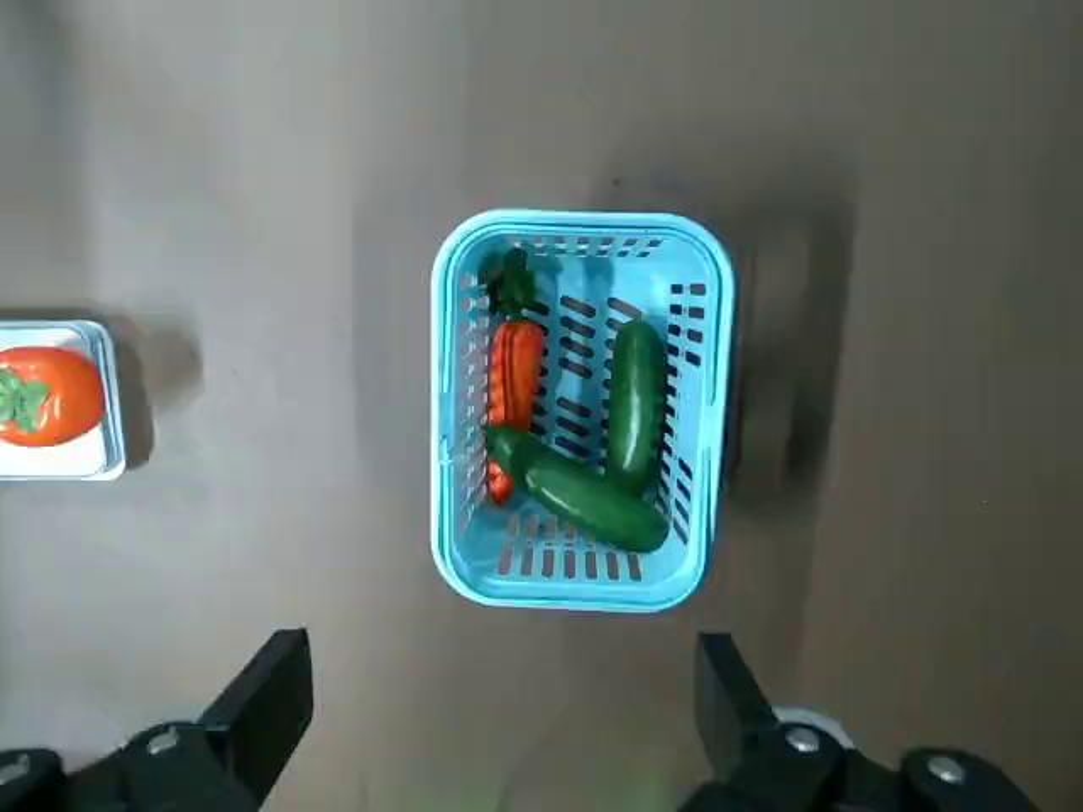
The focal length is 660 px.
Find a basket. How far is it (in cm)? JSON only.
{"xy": [606, 269], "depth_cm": 57.1}
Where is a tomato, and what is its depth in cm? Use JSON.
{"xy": [51, 384], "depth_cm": 51.0}
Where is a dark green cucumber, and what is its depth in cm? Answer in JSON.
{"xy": [566, 486], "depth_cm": 52.6}
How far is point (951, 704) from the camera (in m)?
0.635
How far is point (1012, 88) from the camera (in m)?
0.533
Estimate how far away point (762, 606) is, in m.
0.624
